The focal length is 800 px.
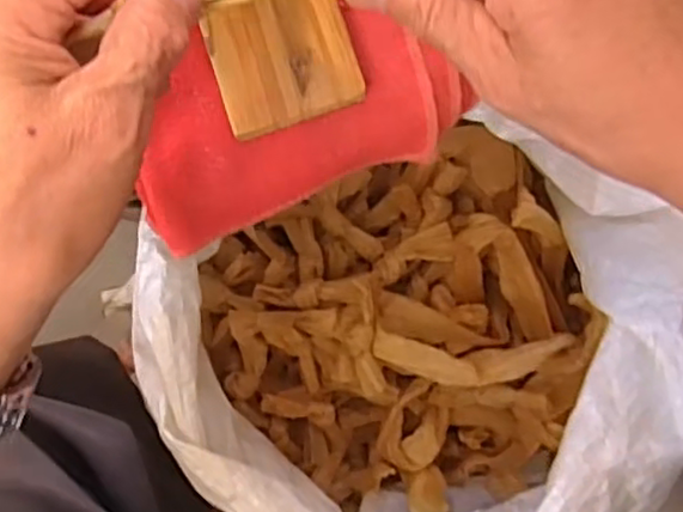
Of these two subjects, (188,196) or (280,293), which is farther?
(280,293)

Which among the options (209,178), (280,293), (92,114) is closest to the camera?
(92,114)

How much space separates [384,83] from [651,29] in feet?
0.476

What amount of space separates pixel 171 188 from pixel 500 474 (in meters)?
0.339

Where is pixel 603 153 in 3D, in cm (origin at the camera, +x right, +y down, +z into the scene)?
(7.7, -3.1, 24.1)

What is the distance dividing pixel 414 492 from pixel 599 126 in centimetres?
36.9

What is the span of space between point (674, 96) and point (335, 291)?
1.013 ft

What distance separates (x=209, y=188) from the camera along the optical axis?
35.9 cm

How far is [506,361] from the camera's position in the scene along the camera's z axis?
1.613 ft

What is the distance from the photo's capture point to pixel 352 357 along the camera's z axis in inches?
20.19

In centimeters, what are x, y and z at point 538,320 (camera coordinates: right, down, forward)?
(12.8, 4.1, 53.5)

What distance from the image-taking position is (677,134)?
226mm

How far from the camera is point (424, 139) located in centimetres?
37.3

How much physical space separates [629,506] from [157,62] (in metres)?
0.332

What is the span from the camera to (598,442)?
42.0cm

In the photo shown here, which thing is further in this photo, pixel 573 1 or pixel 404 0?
pixel 404 0

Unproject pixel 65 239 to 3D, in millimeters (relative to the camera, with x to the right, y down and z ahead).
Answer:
(-77, -5, 217)

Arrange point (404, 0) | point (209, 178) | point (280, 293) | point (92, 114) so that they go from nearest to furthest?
point (92, 114) < point (404, 0) < point (209, 178) < point (280, 293)

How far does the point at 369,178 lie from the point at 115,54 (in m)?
0.347

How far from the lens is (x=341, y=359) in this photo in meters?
0.517

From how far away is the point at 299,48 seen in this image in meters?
0.335

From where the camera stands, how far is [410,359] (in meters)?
0.497

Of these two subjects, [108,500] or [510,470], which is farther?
[510,470]
